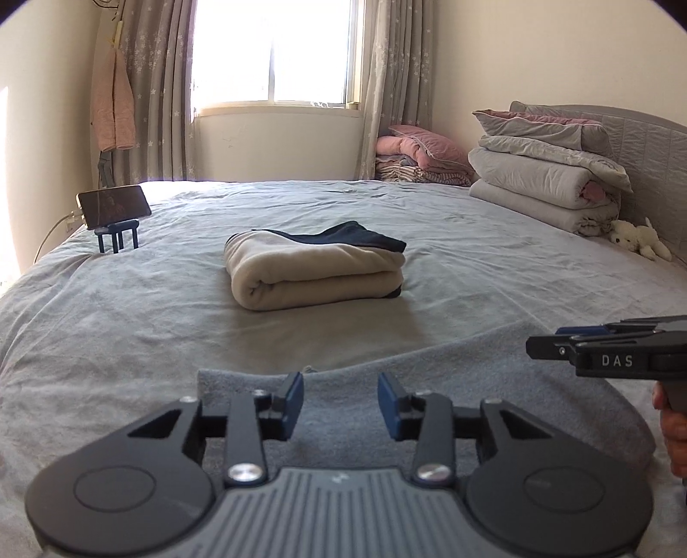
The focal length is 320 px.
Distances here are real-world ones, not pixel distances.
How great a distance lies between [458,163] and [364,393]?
6.894 feet

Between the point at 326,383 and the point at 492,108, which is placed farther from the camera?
the point at 492,108

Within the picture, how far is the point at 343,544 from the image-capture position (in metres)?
0.039

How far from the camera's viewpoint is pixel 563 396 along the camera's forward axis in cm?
18.7

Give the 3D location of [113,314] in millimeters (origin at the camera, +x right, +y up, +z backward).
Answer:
(-243, -34, -277)

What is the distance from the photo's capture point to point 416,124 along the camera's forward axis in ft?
8.237

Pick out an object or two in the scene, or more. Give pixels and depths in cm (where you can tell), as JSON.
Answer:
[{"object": "grey knit garment", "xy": [473, 379], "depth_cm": 21.6}, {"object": "blue stand", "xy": [117, 227], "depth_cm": 47.1}, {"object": "grey cover", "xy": [128, 310], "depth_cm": 29.0}, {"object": "plush toy", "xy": [636, 239]}]

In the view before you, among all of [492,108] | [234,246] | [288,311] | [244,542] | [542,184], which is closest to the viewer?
[244,542]

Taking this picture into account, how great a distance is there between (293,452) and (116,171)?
2.350 metres

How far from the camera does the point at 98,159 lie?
1571 millimetres

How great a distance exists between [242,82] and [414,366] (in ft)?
8.383

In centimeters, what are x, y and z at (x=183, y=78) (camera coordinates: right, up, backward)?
(-106.7, 139.2, -168.0)

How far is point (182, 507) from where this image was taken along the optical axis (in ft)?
0.140

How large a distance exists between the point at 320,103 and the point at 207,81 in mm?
922

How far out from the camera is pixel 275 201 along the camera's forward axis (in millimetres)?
898

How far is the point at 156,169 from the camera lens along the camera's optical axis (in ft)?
6.100

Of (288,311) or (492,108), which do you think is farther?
(492,108)

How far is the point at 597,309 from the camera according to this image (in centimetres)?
37.8
